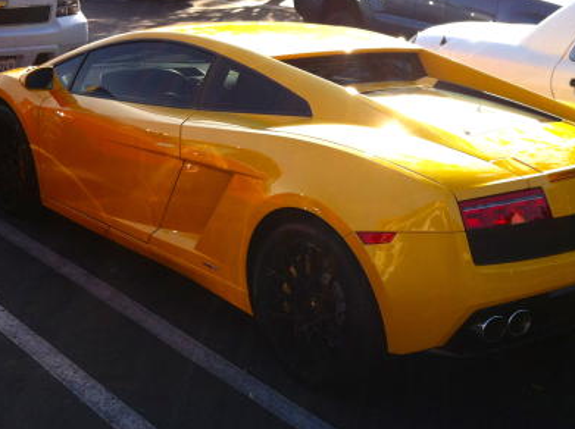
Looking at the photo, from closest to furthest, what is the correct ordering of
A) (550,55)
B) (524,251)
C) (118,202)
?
(524,251) → (118,202) → (550,55)

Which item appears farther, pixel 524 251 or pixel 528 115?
pixel 528 115

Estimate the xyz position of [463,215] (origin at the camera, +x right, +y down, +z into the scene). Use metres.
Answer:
(0.62, 0.00, 3.27)

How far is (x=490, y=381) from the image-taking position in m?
4.06

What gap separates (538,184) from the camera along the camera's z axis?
11.2 feet

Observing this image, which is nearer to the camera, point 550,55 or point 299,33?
point 299,33

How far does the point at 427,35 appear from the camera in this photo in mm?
7254

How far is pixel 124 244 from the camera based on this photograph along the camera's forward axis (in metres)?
4.88

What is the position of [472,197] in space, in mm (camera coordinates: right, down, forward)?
(657, -61, 3292)

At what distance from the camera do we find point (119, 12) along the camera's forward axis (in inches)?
705

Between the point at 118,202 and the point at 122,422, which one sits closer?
the point at 122,422

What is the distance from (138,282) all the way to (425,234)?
2.28 metres

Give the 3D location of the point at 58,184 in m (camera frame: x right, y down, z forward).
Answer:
(-1.29, -0.17, 5.39)

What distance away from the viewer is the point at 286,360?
3975 millimetres

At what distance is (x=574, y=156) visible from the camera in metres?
3.64

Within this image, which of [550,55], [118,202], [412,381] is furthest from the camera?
[550,55]

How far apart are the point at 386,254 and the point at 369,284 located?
150 millimetres

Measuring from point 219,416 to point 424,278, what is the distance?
104cm

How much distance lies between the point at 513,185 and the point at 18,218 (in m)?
3.71

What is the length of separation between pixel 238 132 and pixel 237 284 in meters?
0.66

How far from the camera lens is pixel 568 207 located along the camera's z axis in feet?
11.3

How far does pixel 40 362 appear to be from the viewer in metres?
4.14

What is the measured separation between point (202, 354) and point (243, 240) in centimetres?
63
